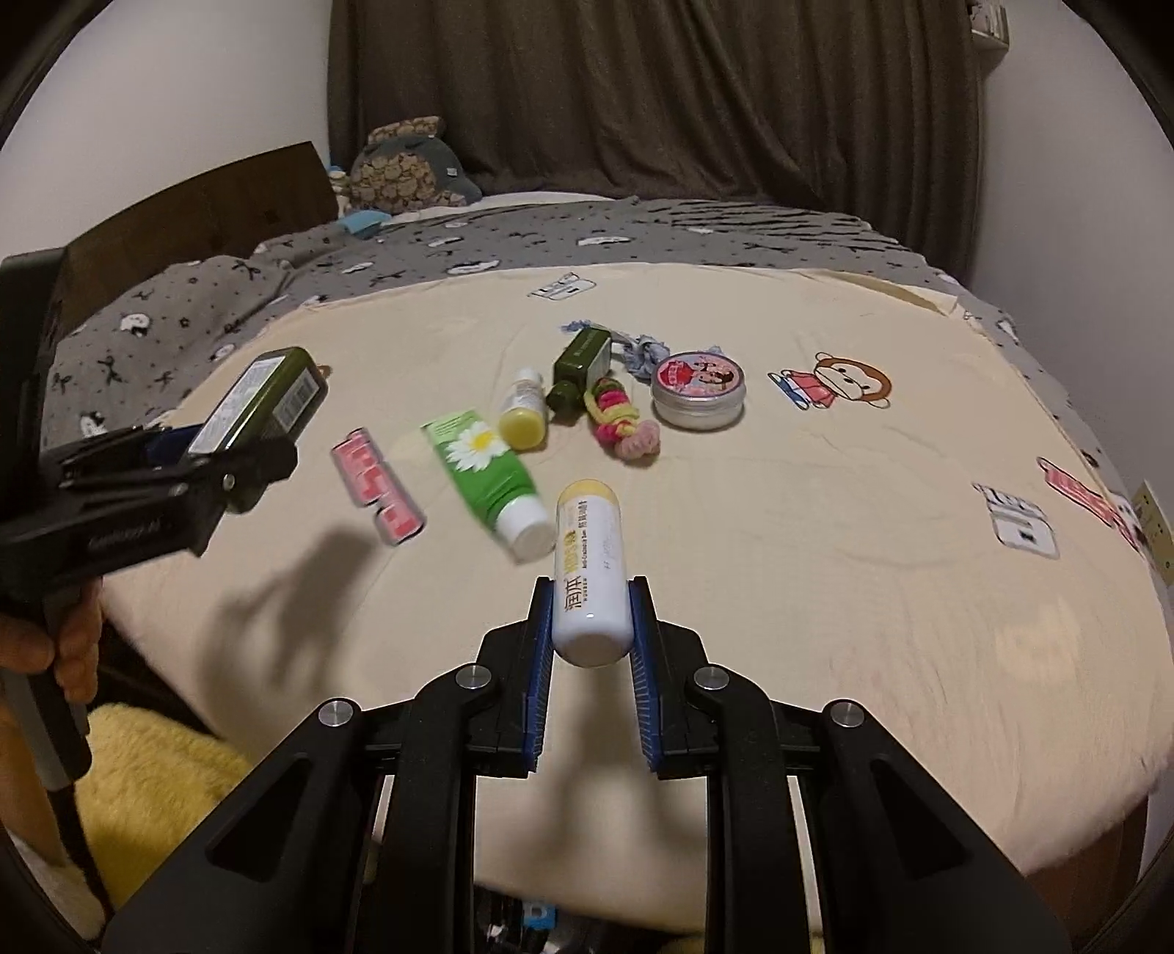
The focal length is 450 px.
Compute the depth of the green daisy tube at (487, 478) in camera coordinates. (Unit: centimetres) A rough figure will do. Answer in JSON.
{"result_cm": 27}

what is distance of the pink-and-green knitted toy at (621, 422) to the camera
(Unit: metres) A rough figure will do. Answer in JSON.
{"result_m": 0.28}

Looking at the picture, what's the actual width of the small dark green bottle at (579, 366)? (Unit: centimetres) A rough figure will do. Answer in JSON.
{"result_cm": 3}

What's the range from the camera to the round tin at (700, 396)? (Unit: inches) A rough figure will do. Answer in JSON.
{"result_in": 11}

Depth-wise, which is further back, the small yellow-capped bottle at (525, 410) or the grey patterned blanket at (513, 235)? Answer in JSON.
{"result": "grey patterned blanket"}

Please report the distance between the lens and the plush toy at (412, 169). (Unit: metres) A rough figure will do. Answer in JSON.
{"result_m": 1.31}

